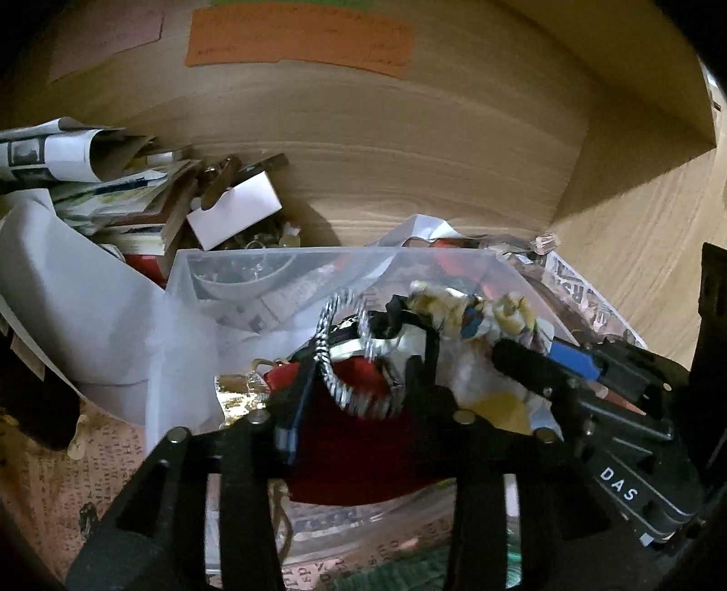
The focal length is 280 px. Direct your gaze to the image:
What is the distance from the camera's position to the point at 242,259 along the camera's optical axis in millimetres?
159

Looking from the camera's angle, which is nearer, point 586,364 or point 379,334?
point 586,364

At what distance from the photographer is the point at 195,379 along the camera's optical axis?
12.5cm

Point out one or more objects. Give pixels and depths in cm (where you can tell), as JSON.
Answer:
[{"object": "clear plastic bin", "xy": [291, 256]}, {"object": "white card", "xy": [234, 208], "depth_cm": 19.0}]

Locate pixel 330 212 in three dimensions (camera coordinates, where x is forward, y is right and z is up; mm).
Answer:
(298, -36, 89)

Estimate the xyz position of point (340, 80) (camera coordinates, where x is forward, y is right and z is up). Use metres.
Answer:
(0.199, -0.020, 0.194)

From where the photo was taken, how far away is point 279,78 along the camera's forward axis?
184mm

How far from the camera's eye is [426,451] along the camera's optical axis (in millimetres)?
70

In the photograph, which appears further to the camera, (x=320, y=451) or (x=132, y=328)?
(x=132, y=328)

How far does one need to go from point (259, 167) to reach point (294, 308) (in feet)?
0.39

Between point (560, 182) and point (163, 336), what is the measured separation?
1.674ft

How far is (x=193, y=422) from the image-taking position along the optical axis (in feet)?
0.34

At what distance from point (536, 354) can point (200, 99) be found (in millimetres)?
313

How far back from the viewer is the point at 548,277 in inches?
14.55

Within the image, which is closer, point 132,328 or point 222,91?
point 132,328

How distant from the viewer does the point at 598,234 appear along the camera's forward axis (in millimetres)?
303

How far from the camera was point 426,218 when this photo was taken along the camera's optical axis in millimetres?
325

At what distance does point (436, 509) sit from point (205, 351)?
179mm
